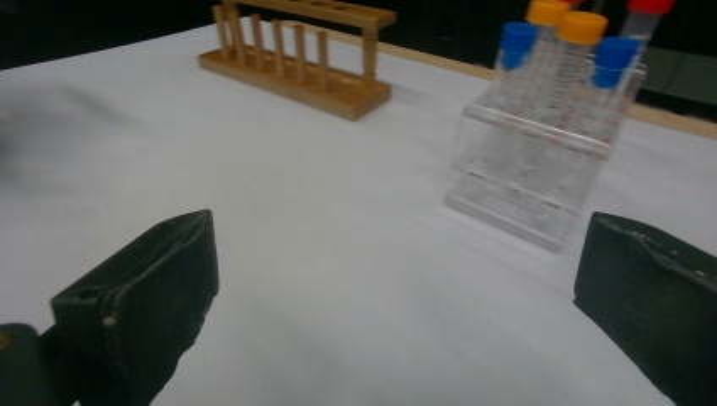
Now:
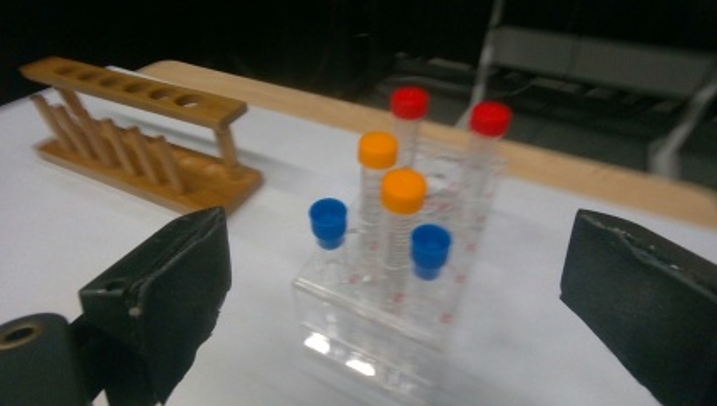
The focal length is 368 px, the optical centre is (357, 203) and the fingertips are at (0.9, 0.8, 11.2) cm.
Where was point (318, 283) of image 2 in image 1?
[488, 107]
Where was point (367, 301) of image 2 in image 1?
[532, 121]
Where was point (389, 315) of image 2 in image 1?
[553, 130]
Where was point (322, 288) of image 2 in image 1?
[492, 110]
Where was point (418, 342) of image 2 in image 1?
[578, 151]
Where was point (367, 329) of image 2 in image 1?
[527, 149]
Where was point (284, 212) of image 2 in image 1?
[412, 118]
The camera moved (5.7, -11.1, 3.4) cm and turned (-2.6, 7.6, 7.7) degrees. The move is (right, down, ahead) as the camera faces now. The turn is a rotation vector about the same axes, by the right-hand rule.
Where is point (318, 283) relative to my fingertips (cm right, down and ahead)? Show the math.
Match in image 1: (488, 107)
Lens distortion: small
Corrected for the turn = (488, 107) rotated by (2.6, -7.6, -7.7) degrees = (422, 79)
Shift in y = 79 − 283 = -204 px
Pixels from centre = 79 − 203 = -124 px
Depth = (focal length × move down − pixels from centre × move ahead) ÷ shift = (368 × (-11.1) − (-124) × 3.4) ÷ (-204) = (-4084.8 − (-421.6)) ÷ (-204) = -3663.2 ÷ (-204) = 18.0 cm
Right of the camera = (x − centre x) × depth ÷ focal length = (318 − 357) × 18.0 ÷ 368 = -1.9 cm
Down from the camera = (y − centre y) × depth ÷ focal length = (283 − 203) × 18.0 ÷ 368 = 3.9 cm
Offset = (right, down, depth) − fingertips = (-1.9, 3.9, 18.0) − (0.9, 0.8, 11.2) = (-2.8, 3.1, 6.8) cm
Between the fingers? no
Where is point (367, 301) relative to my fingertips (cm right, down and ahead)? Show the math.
Match in image 1: (532, 121)
Lens distortion: small
Corrected for the turn = (532, 121) rotated by (2.6, -7.6, -7.7) degrees = (464, 89)
Shift in y = 89 − 301 = -212 px
Pixels from centre = 89 − 203 = -114 px
Depth = (focal length × move down − pixels from centre × move ahead) ÷ shift = (368 × (-11.1) − (-114) × 3.4) ÷ (-212) = (-4084.8 − (-387.6)) ÷ (-212) = -3697.2 ÷ (-212) = 17.4 cm
Right of the camera = (x − centre x) × depth ÷ focal length = (367 − 357) × 17.4 ÷ 368 = 0.5 cm
Down from the camera = (y − centre y) × depth ÷ focal length = (301 − 203) × 17.4 ÷ 368 = 4.6 cm
Offset = (right, down, depth) − fingertips = (0.5, 4.6, 17.4) − (0.9, 0.8, 11.2) = (-0.4, 3.8, 6.2) cm
Between the fingers? no
